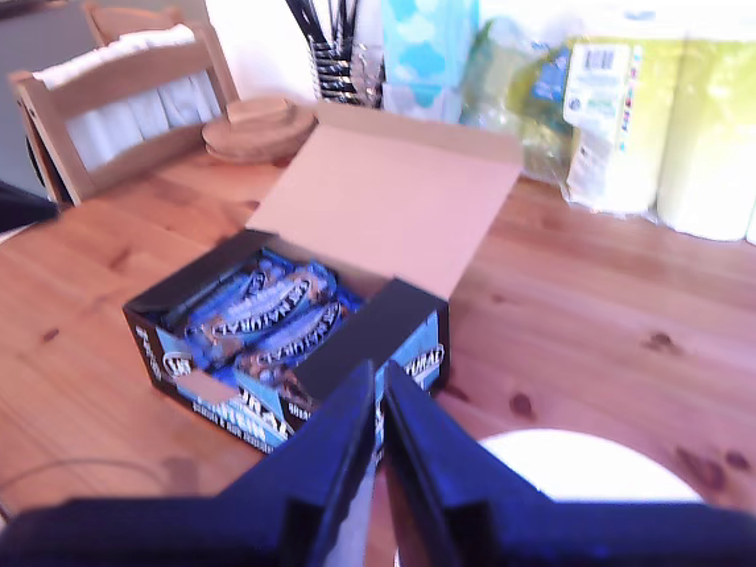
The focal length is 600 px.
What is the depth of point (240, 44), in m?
1.095
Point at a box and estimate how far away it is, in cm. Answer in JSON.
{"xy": [391, 198], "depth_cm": 54.4}
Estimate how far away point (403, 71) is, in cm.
80.4
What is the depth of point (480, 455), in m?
0.089
